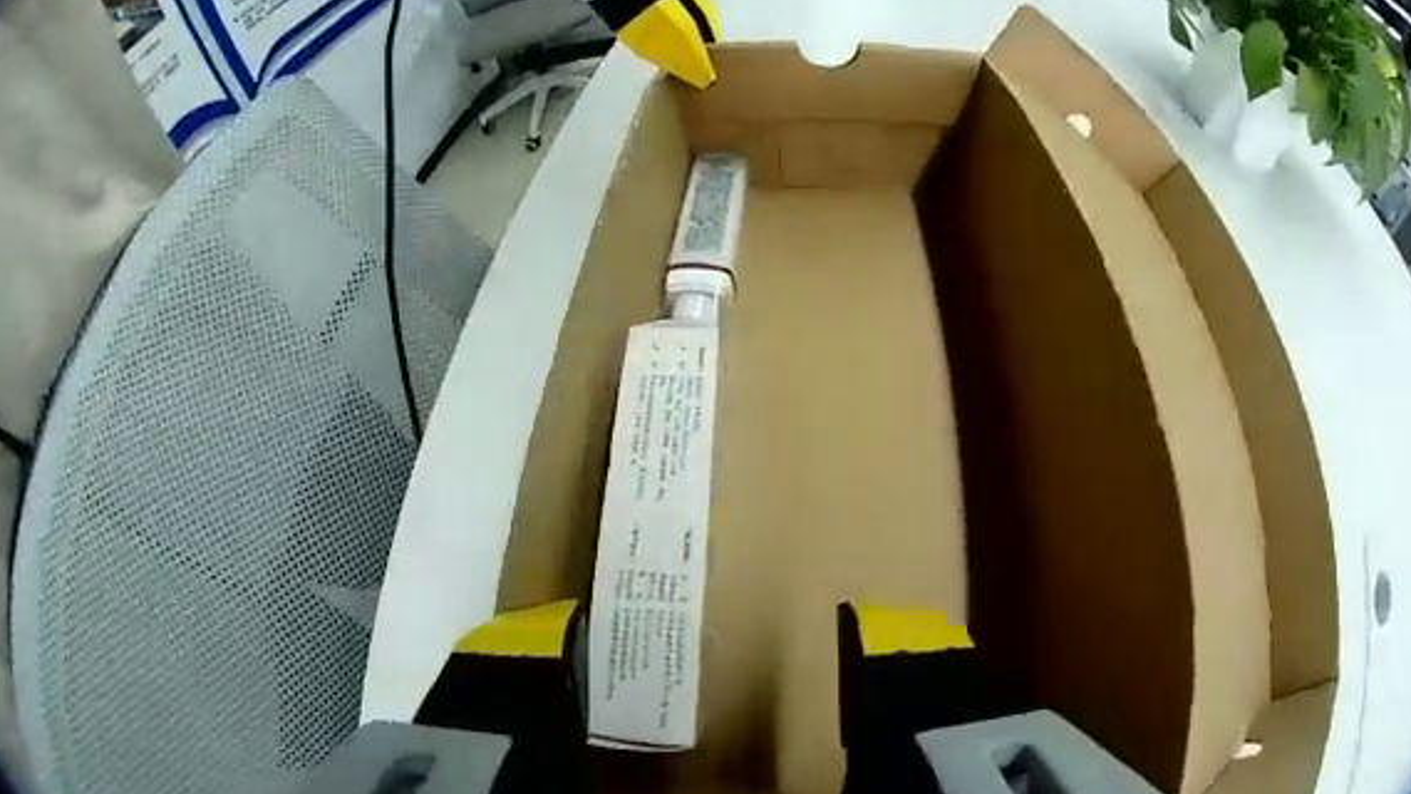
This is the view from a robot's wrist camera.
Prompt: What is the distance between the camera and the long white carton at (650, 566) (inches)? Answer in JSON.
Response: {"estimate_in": 4.7}

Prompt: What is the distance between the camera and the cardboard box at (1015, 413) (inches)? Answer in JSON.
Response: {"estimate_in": 6.7}

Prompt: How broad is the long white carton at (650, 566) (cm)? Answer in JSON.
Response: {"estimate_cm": 2.6}

